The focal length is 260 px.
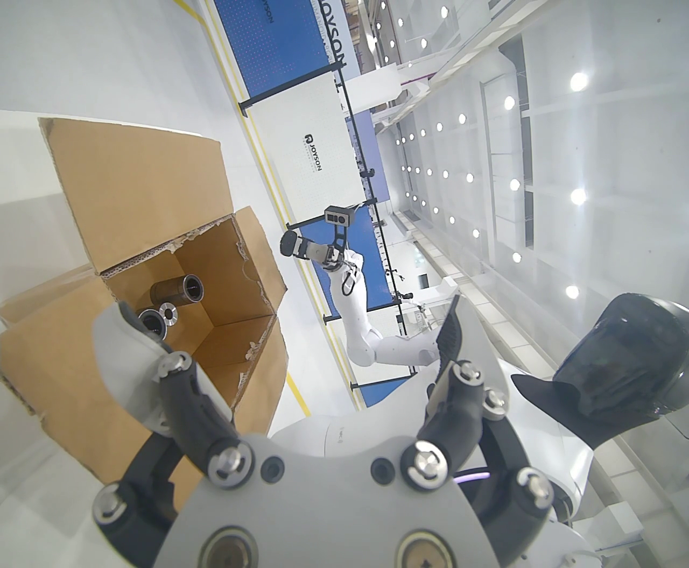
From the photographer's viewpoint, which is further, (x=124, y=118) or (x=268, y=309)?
(x=124, y=118)

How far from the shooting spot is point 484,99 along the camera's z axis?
5301 mm

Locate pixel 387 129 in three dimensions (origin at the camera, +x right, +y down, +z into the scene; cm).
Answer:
(171.8, -469.3, 744.6)

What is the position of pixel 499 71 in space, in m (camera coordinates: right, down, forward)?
(3.345, -4.277, 4.725)

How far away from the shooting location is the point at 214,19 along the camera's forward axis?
2340 millimetres

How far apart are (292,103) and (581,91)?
447.1 cm

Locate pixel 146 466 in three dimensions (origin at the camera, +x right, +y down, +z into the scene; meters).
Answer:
(-0.055, 0.053, 0.073)

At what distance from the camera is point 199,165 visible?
13.83 inches

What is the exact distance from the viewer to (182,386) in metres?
0.078

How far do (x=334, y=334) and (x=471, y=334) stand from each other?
12.581 feet

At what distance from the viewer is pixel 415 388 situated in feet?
1.765

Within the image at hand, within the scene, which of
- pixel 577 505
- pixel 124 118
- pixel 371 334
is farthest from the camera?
pixel 124 118

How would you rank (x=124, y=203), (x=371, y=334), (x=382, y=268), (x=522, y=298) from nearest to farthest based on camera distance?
(x=124, y=203) → (x=371, y=334) → (x=382, y=268) → (x=522, y=298)

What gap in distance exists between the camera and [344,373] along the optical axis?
3.963 metres

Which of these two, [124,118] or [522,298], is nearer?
[124,118]

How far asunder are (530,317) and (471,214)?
2.943m

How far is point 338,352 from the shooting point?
153.79 inches

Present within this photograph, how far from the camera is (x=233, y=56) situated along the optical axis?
2479 mm

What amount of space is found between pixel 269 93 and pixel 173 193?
3028 millimetres

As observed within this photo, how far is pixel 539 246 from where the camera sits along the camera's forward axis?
5.087m

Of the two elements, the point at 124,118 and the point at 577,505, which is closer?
the point at 577,505

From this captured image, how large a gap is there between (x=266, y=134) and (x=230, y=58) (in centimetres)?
78.0

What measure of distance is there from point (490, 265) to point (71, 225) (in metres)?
7.722
